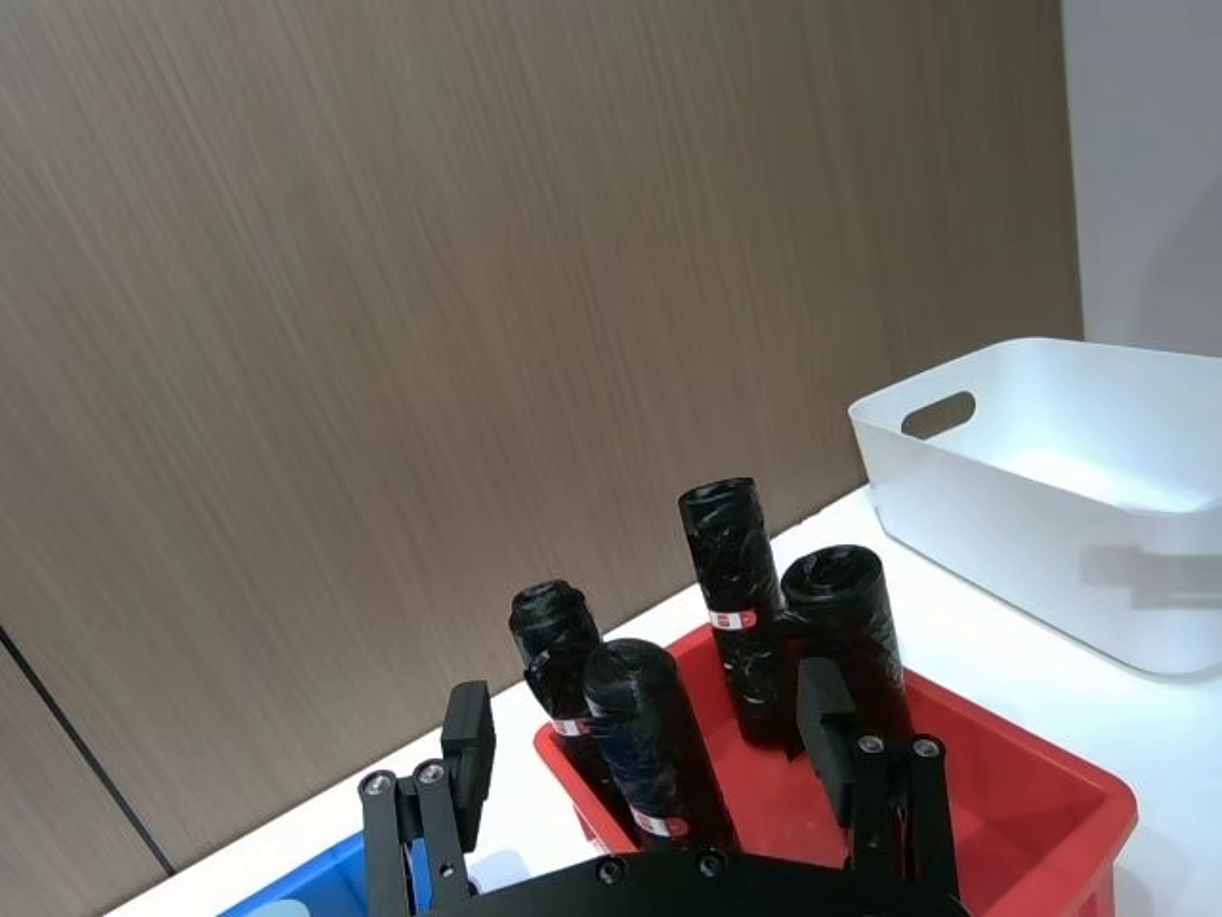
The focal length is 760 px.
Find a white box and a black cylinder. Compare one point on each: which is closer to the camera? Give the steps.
White box: at (1072, 497), depth ~ 41.3 cm
Black cylinder: at (642, 717), depth ~ 29.6 cm
Comparison: 29.6 < 41.3
Closer: black cylinder
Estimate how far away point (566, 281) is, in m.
0.570
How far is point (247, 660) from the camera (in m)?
0.517
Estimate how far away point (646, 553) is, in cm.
64.8
